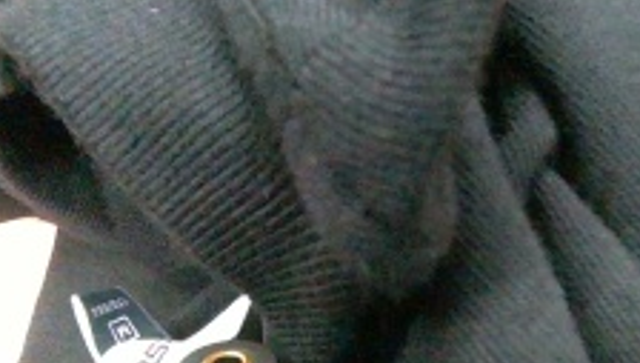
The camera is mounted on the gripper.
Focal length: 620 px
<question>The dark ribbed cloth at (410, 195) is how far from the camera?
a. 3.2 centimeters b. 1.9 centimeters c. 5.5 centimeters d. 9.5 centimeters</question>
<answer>c</answer>
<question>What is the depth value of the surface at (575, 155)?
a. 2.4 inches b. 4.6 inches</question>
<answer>a</answer>
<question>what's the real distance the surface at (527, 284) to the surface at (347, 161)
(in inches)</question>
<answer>0.8 inches</answer>
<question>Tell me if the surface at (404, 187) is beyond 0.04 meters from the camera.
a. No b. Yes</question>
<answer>b</answer>
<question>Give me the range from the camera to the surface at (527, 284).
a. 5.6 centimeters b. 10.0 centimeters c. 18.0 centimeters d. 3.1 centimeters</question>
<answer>a</answer>
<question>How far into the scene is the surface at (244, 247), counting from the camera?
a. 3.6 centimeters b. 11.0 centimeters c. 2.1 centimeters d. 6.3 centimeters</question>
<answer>d</answer>
